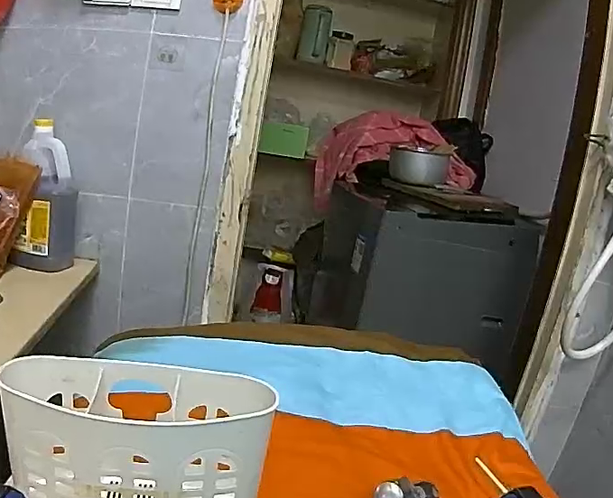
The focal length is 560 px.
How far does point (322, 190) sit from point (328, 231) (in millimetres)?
341

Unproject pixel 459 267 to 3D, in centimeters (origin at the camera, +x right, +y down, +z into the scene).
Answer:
(40.9, 4.2, 144.8)

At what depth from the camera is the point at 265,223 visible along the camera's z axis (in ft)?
7.42

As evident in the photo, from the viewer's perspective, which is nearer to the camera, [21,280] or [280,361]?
[280,361]

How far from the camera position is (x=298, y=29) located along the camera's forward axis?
7.043 feet

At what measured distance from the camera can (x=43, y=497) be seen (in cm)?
31.9

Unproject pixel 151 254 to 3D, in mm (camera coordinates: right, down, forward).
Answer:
(-278, 7, 976)

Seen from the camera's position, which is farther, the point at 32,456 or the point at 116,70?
the point at 116,70

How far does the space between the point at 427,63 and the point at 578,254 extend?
1419mm

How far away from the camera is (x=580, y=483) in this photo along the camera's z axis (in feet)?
3.46

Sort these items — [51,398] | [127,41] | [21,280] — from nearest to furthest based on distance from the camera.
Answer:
[51,398] → [21,280] → [127,41]

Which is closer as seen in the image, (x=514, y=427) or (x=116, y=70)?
(x=514, y=427)

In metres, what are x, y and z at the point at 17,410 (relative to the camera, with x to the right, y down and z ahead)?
(-0.181, 0.097, 0.304)

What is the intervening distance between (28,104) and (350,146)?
131.4 cm

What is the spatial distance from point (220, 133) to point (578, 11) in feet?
3.86

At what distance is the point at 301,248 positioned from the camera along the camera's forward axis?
79.38 inches

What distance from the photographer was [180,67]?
903 mm

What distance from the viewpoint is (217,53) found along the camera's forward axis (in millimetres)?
905

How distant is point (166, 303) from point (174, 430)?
2.339 ft

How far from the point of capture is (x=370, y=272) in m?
1.40

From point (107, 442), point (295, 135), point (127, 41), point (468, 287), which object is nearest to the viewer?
point (107, 442)

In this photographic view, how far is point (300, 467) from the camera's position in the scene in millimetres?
482

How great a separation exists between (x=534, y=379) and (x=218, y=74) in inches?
35.85
